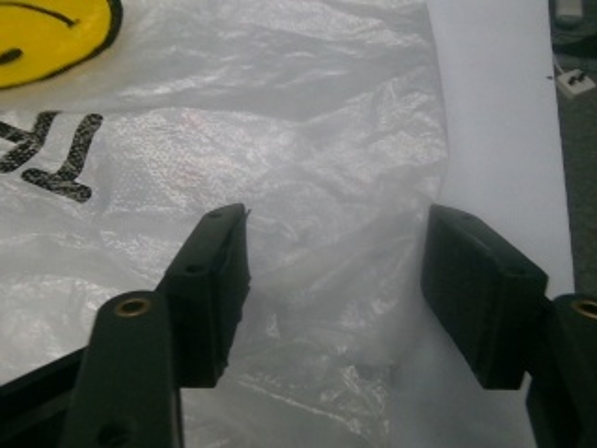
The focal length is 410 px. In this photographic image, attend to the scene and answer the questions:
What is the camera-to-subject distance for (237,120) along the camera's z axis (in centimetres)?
14.2

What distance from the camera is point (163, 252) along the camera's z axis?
0.354ft

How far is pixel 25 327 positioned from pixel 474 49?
0.603 feet

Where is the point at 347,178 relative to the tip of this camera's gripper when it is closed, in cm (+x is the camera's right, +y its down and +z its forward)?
(0.4, -2.2, 0.8)

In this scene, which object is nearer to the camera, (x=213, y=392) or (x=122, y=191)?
(x=213, y=392)

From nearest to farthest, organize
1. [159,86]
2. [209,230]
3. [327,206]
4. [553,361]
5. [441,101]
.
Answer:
[553,361] < [209,230] < [327,206] < [441,101] < [159,86]

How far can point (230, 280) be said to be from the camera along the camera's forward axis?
0.085 metres

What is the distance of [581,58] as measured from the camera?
1040 mm

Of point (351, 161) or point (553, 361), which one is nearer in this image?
point (553, 361)

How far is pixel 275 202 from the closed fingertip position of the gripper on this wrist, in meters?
0.023

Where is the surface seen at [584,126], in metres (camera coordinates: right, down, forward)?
(0.674, -0.231, 0.939)

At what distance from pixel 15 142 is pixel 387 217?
0.441 feet

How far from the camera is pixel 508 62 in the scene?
6.34 inches

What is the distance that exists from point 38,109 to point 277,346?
0.458ft

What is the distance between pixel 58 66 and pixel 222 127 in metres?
0.088

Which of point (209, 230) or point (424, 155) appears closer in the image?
point (209, 230)

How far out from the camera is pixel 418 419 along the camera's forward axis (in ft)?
0.296

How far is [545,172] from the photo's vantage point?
13.4 cm

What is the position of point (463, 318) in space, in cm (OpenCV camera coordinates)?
(3.4, 2.0, 8.4)

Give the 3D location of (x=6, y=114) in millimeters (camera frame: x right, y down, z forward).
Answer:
(-114, -43, 158)

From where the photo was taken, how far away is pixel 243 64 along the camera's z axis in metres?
0.163

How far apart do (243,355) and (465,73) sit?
0.137 metres

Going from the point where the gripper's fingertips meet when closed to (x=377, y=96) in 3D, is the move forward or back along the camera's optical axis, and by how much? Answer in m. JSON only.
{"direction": "forward", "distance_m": 0.031}

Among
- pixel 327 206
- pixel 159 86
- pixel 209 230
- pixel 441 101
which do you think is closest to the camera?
pixel 209 230

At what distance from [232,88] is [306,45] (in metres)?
0.037

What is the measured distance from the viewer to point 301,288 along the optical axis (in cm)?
10.0

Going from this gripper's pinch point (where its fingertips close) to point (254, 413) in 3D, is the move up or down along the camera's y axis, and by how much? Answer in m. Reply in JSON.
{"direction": "down", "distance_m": 0.033}
